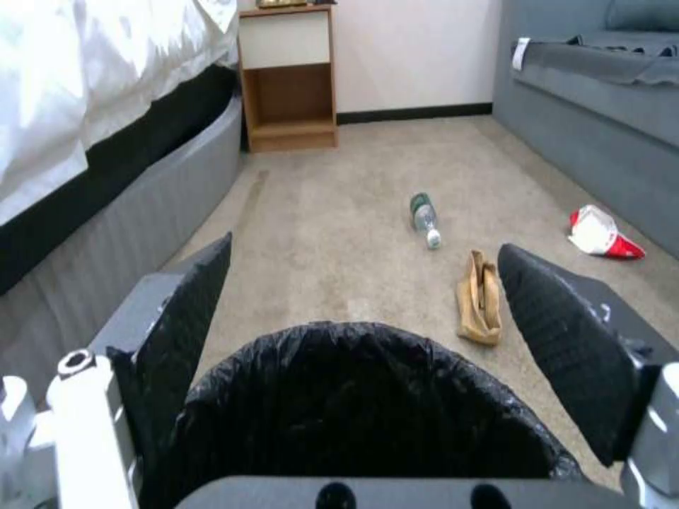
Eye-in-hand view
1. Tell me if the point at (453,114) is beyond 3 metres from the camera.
no
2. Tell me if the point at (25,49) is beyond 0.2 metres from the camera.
yes
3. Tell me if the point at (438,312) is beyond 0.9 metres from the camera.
no
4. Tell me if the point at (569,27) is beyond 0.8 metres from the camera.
yes
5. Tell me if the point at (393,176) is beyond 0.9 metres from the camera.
yes
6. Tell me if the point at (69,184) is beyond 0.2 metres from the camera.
yes
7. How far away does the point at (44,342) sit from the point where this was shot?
about 0.585 metres
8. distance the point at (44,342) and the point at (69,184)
about 0.210 metres
